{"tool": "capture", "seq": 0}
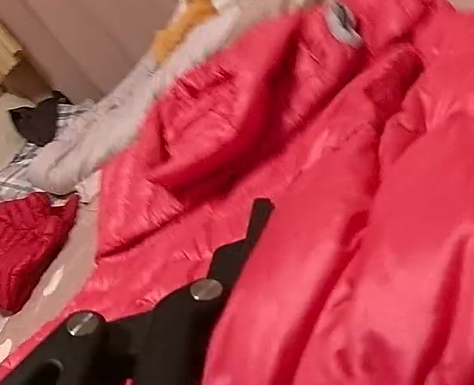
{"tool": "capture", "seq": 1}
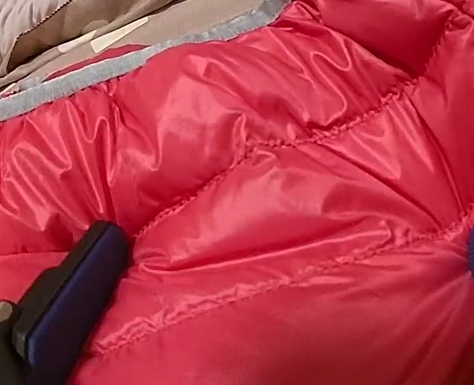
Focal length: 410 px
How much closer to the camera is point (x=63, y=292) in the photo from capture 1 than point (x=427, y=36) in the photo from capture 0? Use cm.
15 centimetres

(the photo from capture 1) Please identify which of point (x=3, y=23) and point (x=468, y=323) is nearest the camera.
Point (x=468, y=323)

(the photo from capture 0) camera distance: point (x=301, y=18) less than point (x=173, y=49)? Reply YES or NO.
YES

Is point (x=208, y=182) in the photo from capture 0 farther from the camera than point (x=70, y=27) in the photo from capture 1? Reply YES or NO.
NO

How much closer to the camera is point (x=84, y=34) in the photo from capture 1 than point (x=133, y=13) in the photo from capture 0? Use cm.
109 centimetres

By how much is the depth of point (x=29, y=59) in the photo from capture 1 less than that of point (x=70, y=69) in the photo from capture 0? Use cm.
125 centimetres

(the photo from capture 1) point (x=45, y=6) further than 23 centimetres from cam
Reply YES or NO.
YES

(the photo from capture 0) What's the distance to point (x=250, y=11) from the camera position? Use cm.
~61 centimetres

